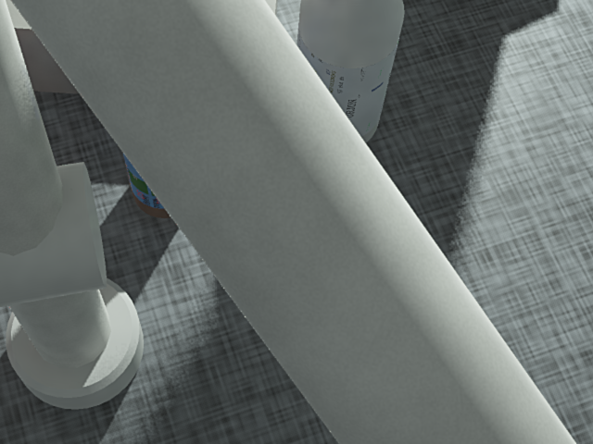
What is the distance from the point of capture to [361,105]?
63.1cm

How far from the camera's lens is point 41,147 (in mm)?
396

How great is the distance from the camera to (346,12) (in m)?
0.559

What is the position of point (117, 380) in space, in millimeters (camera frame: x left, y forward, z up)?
(107, 578, -95)

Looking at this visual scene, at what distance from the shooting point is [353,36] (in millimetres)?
567

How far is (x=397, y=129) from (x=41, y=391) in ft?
1.000

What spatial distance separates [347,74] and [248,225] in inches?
15.79

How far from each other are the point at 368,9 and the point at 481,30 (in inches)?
7.98

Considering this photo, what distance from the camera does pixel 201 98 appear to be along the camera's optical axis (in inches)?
7.91

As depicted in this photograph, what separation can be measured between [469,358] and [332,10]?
37.9 cm

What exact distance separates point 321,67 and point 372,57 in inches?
1.31

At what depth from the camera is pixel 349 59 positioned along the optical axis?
1.904ft

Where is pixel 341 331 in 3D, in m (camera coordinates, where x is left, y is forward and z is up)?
(-0.010, 0.209, -0.024)

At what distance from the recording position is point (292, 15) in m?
0.732

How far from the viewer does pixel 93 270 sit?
440mm

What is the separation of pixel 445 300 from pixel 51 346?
14.31 inches

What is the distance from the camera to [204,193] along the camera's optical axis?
20.7cm

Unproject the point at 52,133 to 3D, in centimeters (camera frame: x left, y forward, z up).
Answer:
(17.2, 67.8, 6.2)
